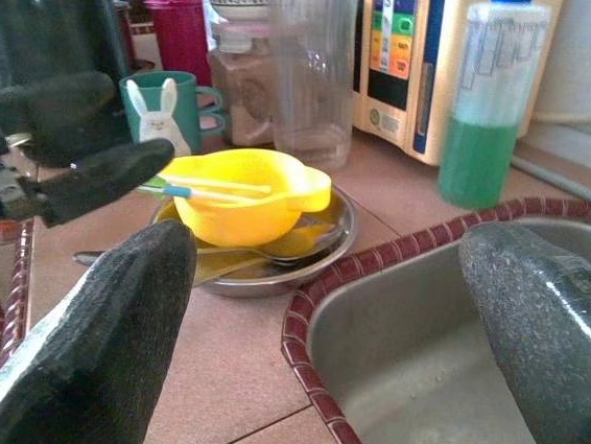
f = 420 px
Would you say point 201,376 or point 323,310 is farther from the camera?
Point 323,310.
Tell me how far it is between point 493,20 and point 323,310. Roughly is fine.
252 mm.
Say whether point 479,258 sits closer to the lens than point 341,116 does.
Yes.
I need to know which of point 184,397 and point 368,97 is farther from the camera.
Point 368,97.
